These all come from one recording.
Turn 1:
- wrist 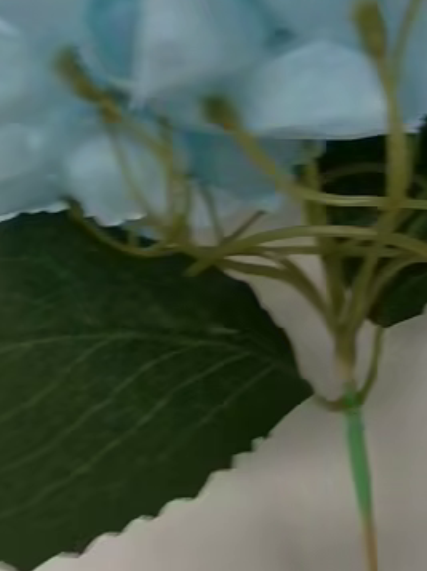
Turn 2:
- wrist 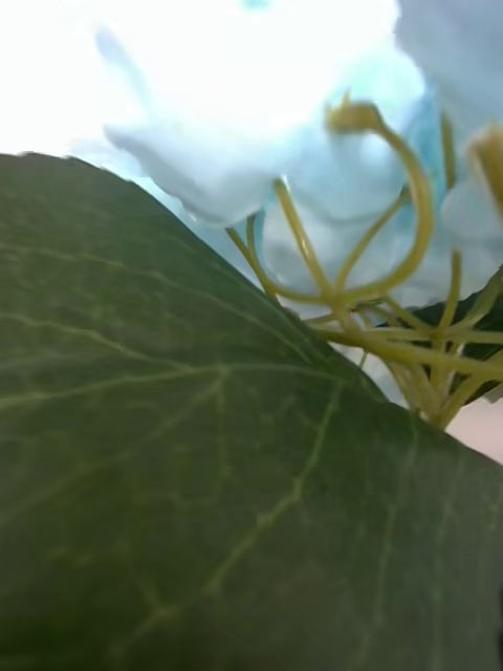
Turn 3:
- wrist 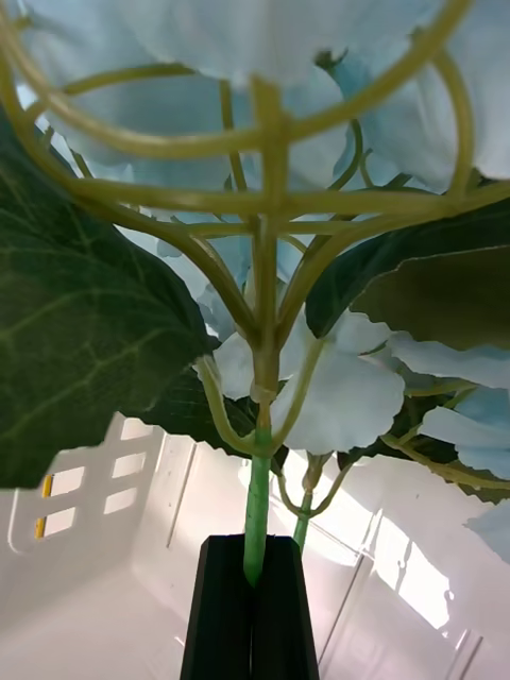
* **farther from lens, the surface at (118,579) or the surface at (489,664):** The surface at (118,579).
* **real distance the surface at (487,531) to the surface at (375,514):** 10.0 centimeters.
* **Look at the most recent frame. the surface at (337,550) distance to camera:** 19.9 centimeters.
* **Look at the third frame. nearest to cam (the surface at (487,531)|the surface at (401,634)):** The surface at (487,531).
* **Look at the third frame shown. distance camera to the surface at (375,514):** 18.8 centimeters.
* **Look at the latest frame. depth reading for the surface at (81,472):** 22.7 centimeters.
